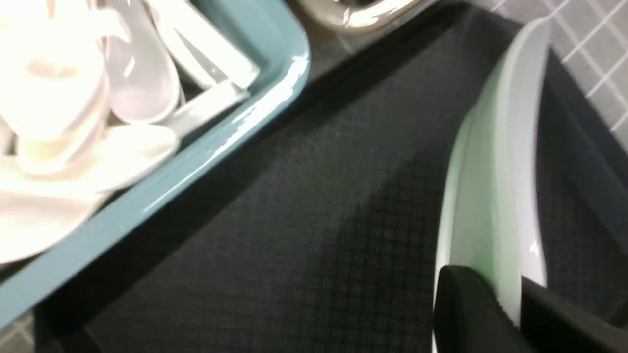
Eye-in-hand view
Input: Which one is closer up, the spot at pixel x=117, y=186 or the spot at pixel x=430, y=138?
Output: spot at pixel x=117, y=186
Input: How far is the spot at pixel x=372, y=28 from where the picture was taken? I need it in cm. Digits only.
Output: 25.6
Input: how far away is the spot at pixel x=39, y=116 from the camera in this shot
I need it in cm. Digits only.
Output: 20.5
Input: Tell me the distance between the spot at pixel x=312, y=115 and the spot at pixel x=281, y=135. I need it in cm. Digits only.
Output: 2.8
